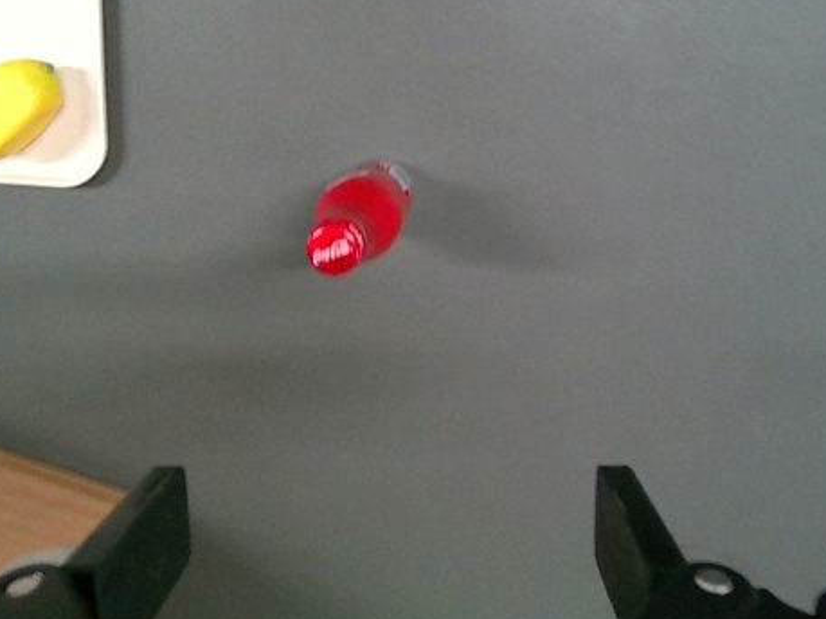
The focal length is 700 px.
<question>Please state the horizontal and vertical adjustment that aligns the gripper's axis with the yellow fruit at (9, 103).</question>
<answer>Left by 0.275 m / up by 0.105 m.</answer>
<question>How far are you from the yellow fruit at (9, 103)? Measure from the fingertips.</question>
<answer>Roughly 0.439 m.</answer>
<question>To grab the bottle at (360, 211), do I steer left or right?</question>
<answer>Left.</answer>
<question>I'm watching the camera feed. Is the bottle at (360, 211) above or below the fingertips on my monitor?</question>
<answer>Above.</answer>
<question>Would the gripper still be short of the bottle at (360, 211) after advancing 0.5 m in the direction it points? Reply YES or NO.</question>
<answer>NO.</answer>
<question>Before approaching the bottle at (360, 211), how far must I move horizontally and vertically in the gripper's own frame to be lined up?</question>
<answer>Left by 0.027 m / up by 0.041 m.</answer>
